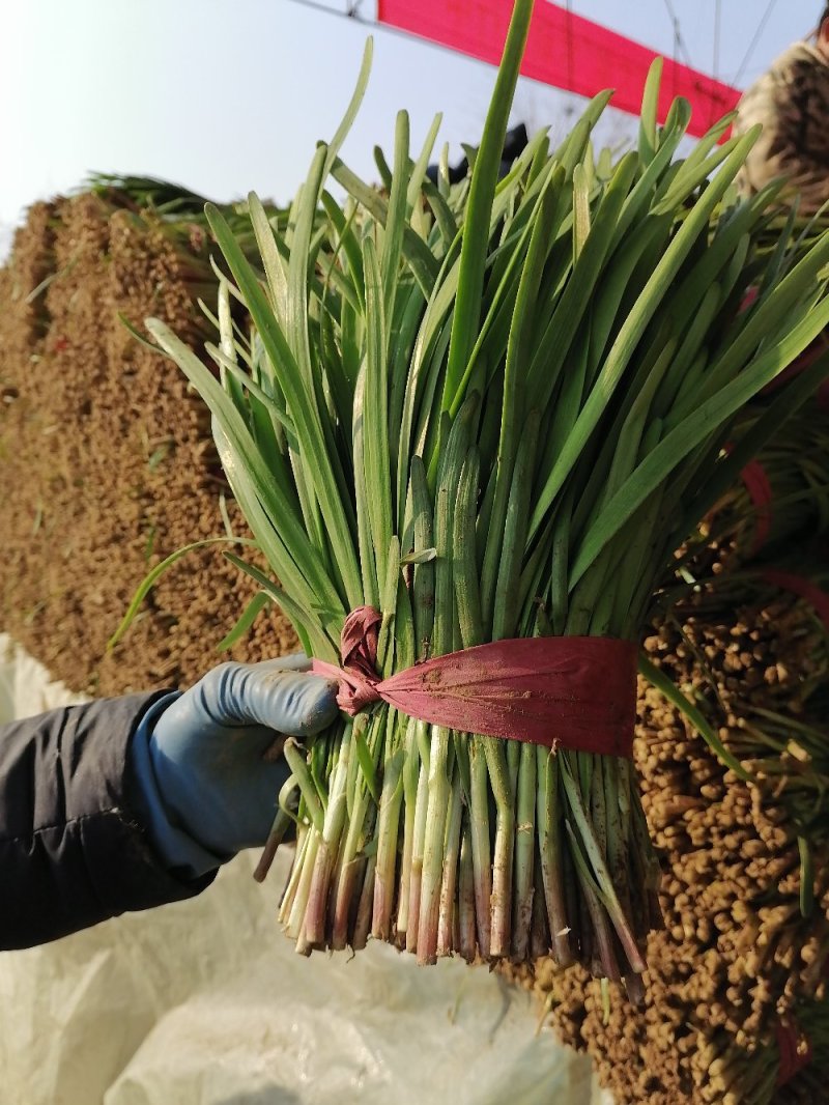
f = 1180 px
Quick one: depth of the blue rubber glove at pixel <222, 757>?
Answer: It's roughly 55.7 cm from the lens.
